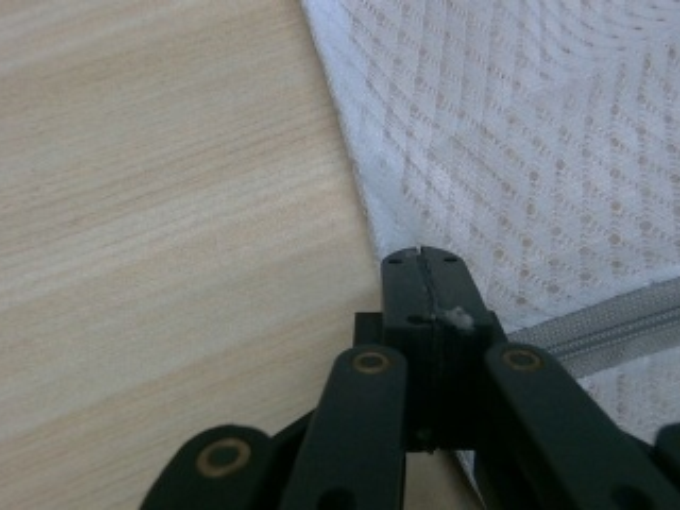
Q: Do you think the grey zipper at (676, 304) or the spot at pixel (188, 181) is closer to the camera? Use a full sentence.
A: In this photo, of the grey zipper at (676, 304) and the spot at pixel (188, 181), the one closer to the camera is the grey zipper at (676, 304).
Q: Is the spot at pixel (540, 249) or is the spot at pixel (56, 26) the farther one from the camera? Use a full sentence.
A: Measured from the camera, the farther of the spot at pixel (540, 249) and the spot at pixel (56, 26) is the spot at pixel (56, 26).
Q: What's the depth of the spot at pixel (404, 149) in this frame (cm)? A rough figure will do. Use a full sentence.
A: The camera is separated from the spot at pixel (404, 149) by 12 cm.
